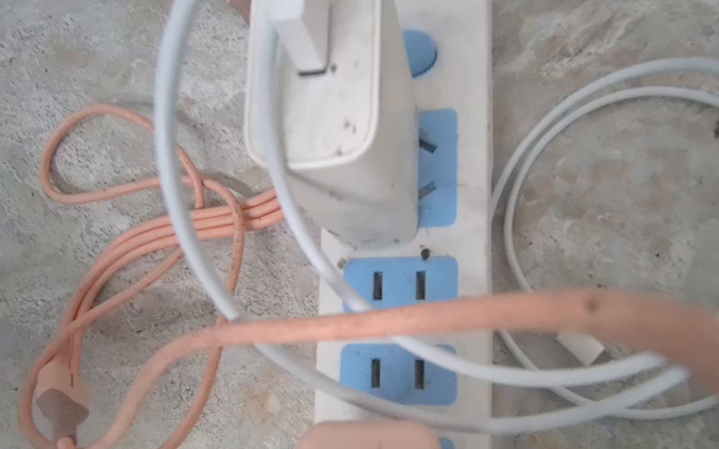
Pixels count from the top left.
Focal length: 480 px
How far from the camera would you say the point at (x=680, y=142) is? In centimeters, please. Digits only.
16.0
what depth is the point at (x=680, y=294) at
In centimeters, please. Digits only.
14.7
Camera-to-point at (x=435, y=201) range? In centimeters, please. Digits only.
14.5
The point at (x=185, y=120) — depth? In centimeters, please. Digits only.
21.0
